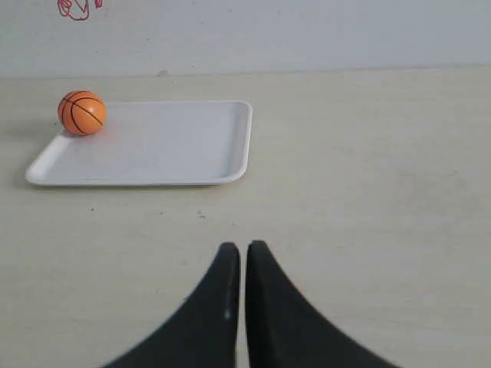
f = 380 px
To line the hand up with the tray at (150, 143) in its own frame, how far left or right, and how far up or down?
The gripper should go 4.6 in to the left and 2.7 in down.
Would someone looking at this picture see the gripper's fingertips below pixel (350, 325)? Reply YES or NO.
NO.
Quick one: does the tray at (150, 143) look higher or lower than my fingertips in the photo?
In the photo, the tray at (150, 143) appears higher than the fingertips.
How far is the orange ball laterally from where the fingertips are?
Close to 8.0 in to the left.
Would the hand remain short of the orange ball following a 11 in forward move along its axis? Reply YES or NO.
YES
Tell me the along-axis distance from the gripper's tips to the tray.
It's 14.7 in.
